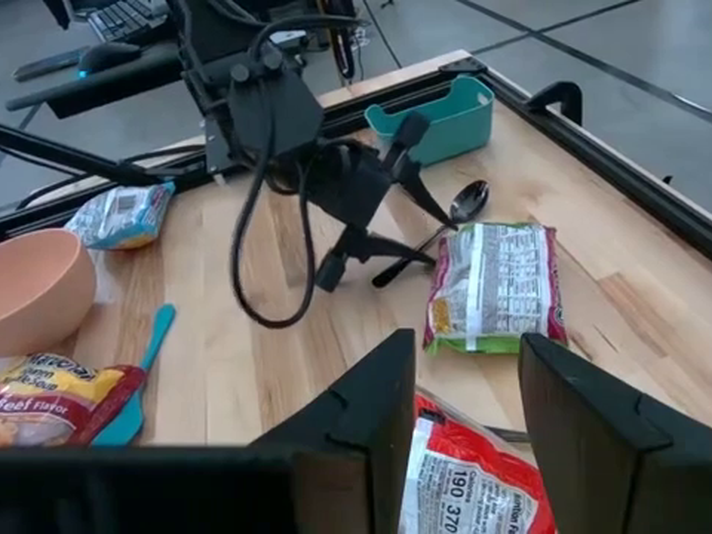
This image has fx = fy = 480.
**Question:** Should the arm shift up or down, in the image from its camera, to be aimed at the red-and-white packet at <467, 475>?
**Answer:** Down.

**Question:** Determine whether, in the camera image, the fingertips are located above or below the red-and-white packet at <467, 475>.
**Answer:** Above.

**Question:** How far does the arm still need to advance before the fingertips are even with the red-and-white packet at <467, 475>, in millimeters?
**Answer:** Around 65 millimetres.

